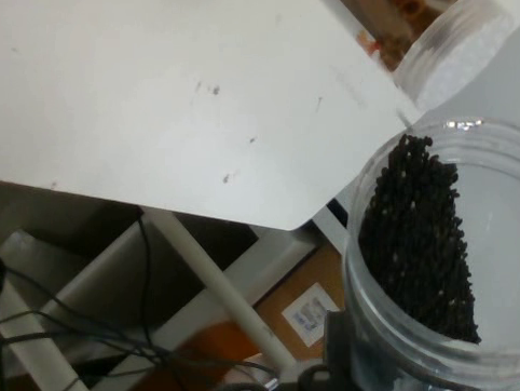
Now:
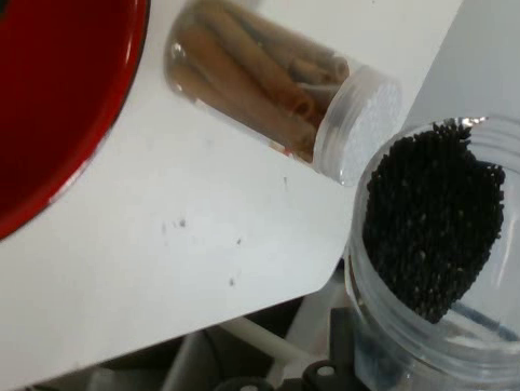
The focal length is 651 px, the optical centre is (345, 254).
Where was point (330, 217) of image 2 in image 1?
[334, 162]
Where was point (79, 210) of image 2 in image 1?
[134, 18]
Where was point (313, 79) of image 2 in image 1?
out of view
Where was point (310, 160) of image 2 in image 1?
[393, 67]
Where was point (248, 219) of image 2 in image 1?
[270, 122]
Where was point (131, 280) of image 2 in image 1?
[143, 124]
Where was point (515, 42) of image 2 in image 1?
out of view
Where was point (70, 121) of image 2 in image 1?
out of view
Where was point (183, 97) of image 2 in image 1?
out of view
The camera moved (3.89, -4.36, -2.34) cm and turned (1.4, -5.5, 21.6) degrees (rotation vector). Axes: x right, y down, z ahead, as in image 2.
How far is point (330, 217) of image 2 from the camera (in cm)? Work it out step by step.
Same point in image 1: (334, 162)
Lens distortion: small
Without the rotation = (334, 162) rotated by (-1.4, 5.5, -21.6) degrees = (365, 177)
Shift in y = 177 - 217 = -40 px
Pixels from centre = 177 - 254 = -77 px
Depth = (focal length * move down - pixels from centre * move ahead) / shift = (651 * (-4.36) - (-77) * (-2.34)) / (-40) = (-2838.36 - 180.18) / (-40) = -3018.54 / (-40) = 75.5 cm
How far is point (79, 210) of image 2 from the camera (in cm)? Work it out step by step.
Same point in image 1: (134, 18)
Lens distortion: small
Without the rotation = (134, 18) rotated by (-1.4, 5.5, -21.6) degrees = (135, 121)
Shift in y = 121 - 210 = -89 px
Pixels from centre = 121 - 254 = -133 px
Depth = (focal length * move down - pixels from centre * move ahead) / shift = (651 * (-4.36) - (-133) * (-2.34)) / (-89) = (-2838.36 - 311.22) / (-89) = -3149.58 / (-89) = 35.4 cm
